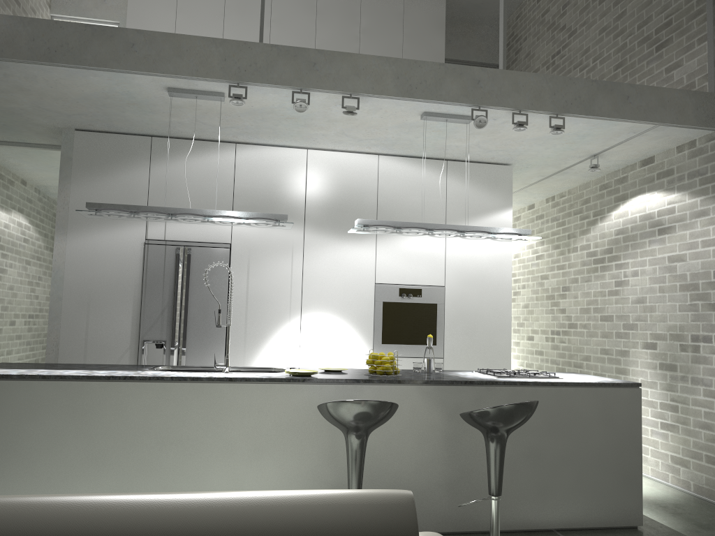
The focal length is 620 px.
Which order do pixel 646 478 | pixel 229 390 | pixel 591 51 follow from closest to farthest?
pixel 229 390, pixel 646 478, pixel 591 51

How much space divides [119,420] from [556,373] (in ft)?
10.9

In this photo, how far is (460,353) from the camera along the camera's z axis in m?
6.05

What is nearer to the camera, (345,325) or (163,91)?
(163,91)

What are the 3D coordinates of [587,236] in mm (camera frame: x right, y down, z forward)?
(2564, -354, 6901)

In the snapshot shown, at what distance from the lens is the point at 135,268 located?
5.56m

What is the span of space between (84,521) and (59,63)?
323cm

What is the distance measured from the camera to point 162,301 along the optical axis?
5540mm

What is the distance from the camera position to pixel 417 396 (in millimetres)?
3995

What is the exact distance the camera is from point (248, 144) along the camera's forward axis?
5.84 metres

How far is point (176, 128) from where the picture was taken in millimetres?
5482

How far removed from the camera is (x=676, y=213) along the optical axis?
549 centimetres

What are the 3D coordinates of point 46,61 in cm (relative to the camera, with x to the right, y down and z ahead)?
(-207, -138, 413)

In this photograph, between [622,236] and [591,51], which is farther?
[591,51]

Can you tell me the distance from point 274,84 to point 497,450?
286 centimetres

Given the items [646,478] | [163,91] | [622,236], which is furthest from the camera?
[622,236]

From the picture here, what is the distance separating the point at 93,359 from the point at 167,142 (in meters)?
2.06

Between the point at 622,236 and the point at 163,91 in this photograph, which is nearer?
the point at 163,91

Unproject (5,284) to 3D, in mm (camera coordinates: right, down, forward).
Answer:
(-3378, 158, 5950)

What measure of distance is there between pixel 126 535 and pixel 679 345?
16.0ft

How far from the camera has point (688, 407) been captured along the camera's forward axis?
5.23m

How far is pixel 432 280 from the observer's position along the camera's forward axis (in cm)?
606

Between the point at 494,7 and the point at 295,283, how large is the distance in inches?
226
